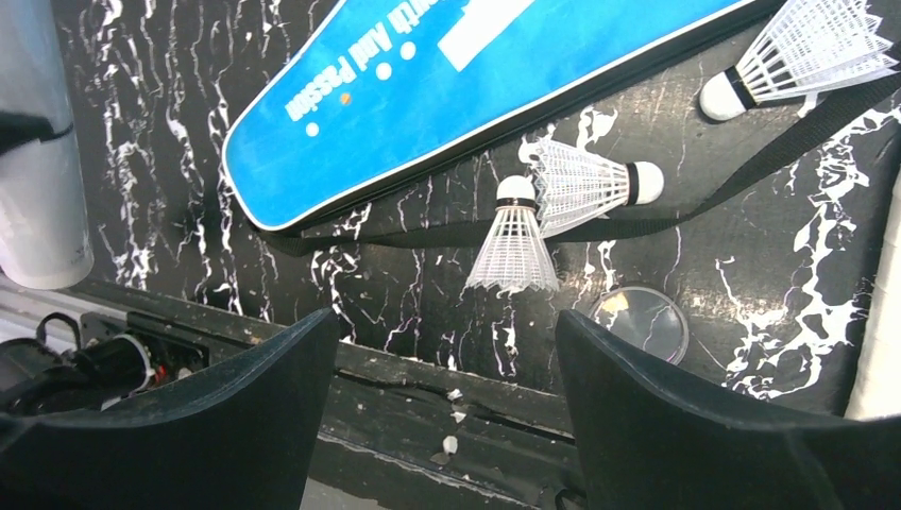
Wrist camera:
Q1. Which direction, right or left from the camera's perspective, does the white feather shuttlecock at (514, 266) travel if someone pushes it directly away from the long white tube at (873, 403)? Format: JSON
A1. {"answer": "left"}

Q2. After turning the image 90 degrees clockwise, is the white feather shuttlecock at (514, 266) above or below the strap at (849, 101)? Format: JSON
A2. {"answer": "above"}

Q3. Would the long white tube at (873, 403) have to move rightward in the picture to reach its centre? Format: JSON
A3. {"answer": "no"}

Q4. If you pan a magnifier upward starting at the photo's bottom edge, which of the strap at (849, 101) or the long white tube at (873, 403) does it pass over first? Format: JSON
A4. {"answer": "the long white tube"}

